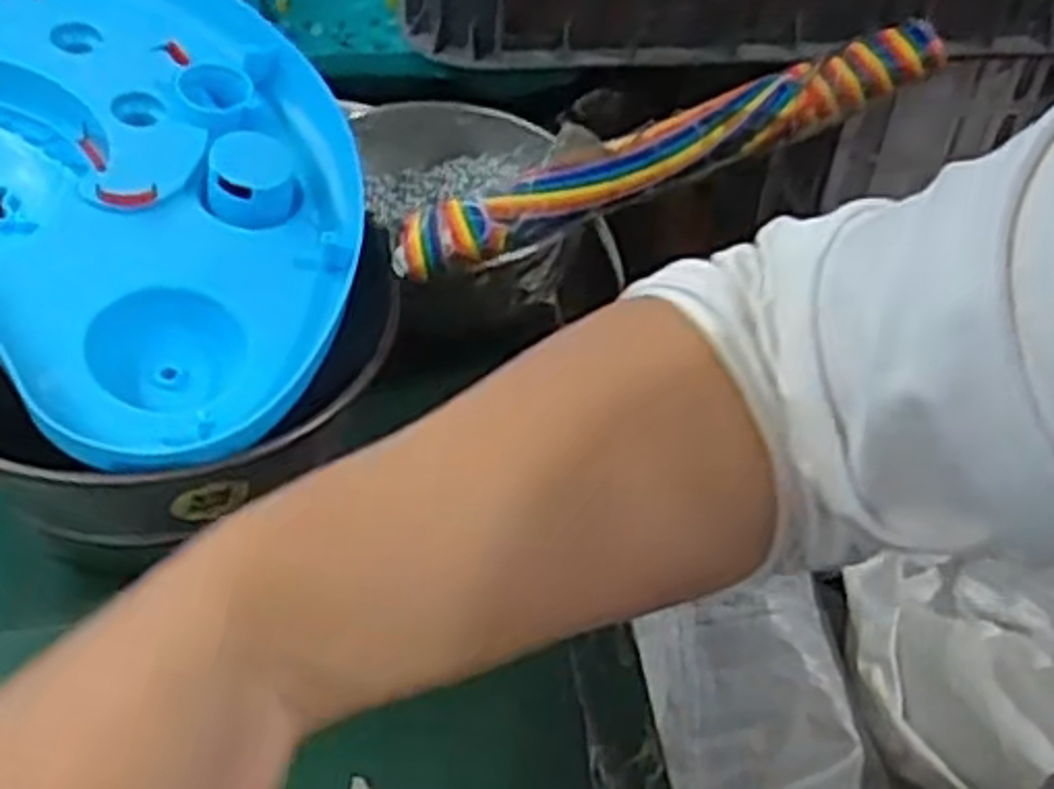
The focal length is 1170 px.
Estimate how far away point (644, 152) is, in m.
0.45
